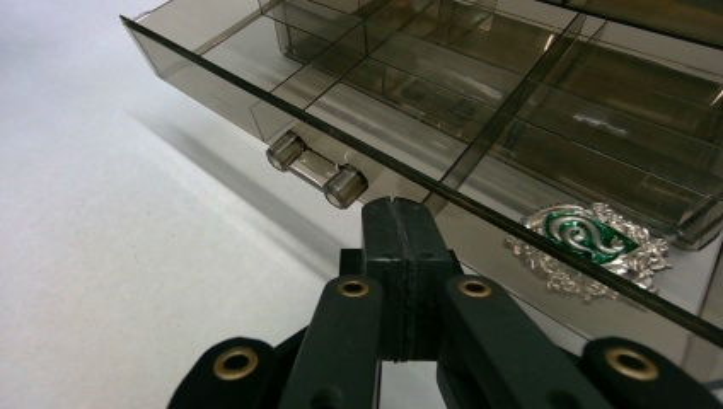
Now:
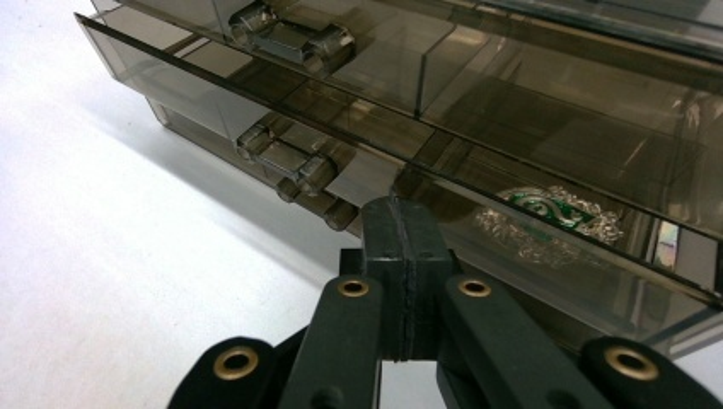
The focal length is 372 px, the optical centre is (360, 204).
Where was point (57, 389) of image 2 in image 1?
[226, 229]
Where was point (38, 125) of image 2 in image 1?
hidden
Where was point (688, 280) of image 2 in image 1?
on the gripper
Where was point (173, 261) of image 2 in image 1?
hidden
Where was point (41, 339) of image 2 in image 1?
[207, 196]
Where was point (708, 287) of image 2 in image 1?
out of view
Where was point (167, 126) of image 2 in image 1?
[287, 56]
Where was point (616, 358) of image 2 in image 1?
on the gripper
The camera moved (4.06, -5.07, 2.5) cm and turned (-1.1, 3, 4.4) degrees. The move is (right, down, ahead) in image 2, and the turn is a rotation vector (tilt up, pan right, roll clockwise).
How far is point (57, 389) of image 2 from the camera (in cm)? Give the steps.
In image 1: (226, 229)
Lens distortion: small
Corrected for the turn = (226, 229) rotated by (1.1, -3, -4.4) degrees = (206, 233)
Parallax in y = 233 - 389 = -156 px
Pixels from centre = 233 - 204 = 29 px
Depth = (focal length * move down - pixels from centre * move ahead) / parallax = (372 * (-5.07) - 29 * 2.5) / (-156) = (-1886.04 - 72.5) / (-156) = -1958.54 / (-156) = 12.6 cm
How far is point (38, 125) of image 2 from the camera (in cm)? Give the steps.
In image 1: hidden, so can't triangulate
Depth: about 21.2 cm
